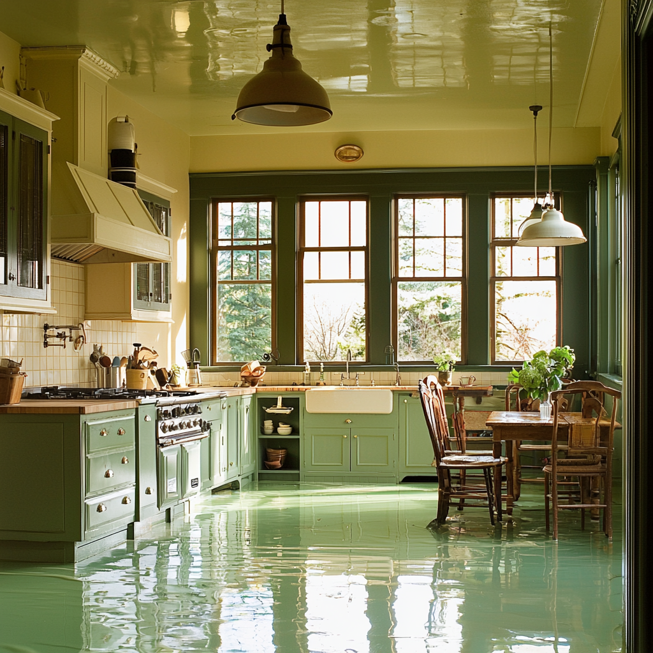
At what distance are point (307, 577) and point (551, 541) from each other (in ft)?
5.87

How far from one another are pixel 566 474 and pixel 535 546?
53cm

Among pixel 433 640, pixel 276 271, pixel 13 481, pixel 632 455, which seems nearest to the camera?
pixel 632 455

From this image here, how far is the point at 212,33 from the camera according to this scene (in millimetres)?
5781

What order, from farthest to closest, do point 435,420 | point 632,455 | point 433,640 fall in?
1. point 435,420
2. point 433,640
3. point 632,455

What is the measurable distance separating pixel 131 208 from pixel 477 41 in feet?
9.44

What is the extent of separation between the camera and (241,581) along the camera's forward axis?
4375 mm

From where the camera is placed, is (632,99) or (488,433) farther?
(488,433)

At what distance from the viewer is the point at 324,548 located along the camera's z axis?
512cm

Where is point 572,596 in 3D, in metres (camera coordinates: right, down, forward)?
(1.25, 1.37, 4.07)

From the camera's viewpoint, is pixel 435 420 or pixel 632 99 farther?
pixel 435 420

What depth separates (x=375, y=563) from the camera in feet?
15.6

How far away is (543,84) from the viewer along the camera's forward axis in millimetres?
6863

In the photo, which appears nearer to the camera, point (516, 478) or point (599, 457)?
point (599, 457)

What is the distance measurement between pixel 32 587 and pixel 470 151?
19.9 ft

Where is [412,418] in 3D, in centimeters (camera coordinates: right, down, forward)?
(84, 89, 781)

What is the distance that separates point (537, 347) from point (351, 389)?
2.04 metres

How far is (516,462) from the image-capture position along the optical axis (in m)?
6.50

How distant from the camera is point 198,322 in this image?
28.4ft

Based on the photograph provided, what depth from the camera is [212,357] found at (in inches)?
340

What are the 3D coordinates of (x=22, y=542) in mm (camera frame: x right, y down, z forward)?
(-1848, 1310, 4875)

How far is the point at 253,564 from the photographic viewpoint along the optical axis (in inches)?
187

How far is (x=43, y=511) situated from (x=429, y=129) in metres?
5.51
